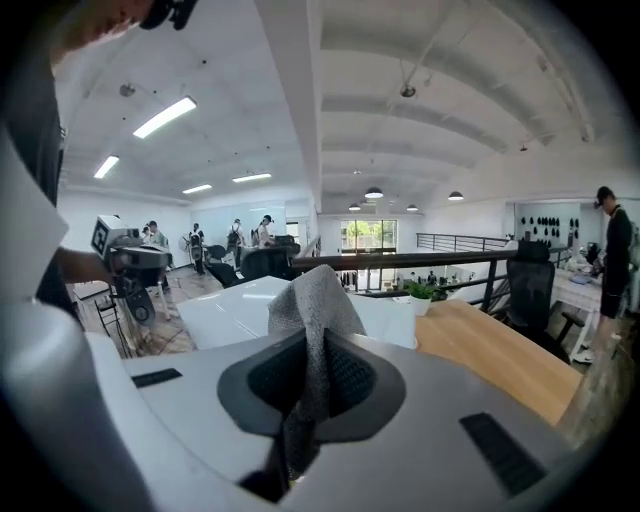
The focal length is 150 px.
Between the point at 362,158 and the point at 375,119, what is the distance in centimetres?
171.7

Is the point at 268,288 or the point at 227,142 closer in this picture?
the point at 268,288

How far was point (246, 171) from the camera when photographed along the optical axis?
4.80 metres

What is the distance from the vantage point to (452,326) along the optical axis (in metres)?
0.53

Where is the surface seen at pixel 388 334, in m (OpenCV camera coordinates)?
(0.118, 0.135, 0.228)

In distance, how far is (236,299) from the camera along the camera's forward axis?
34.8 centimetres

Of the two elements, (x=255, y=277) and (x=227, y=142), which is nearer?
(x=255, y=277)

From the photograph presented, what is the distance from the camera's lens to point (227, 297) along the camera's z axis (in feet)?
1.16

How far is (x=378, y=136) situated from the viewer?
3263 millimetres

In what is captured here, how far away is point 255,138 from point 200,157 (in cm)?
193.3

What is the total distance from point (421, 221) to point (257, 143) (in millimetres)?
7464

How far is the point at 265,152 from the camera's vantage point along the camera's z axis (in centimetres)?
390.6

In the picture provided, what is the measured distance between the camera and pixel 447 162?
3.82 metres

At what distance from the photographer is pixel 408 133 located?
9.675ft

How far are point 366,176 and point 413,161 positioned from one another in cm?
187.6

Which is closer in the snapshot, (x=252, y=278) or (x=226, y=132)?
(x=252, y=278)

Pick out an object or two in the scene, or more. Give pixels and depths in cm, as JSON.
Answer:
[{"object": "grey cloth", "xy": [309, 294], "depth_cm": 10.6}]

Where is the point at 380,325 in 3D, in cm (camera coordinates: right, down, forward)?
(11.2, 12.9, 25.2)
